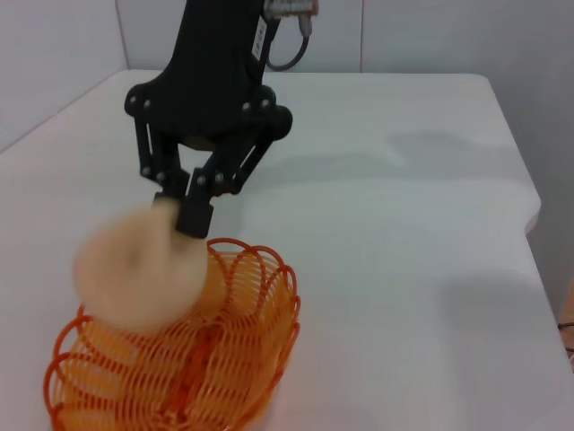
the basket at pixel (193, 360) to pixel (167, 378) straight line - 2.0 cm
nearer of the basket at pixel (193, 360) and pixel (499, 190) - the basket at pixel (193, 360)
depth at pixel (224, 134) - 29.1 cm
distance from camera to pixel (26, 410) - 32.7 cm
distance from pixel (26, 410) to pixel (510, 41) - 76.5 cm
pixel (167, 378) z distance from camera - 33.2 cm
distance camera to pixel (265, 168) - 59.1 cm
